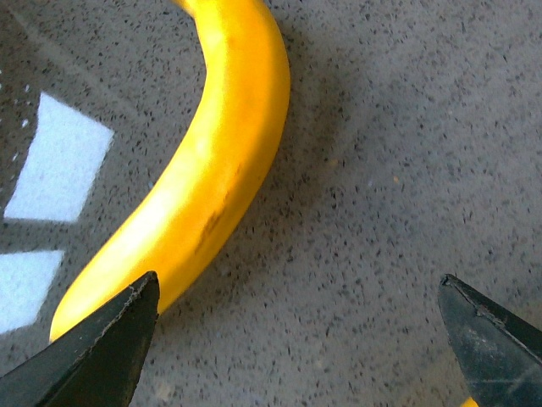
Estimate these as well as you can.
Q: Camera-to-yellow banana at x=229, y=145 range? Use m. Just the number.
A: 0.130
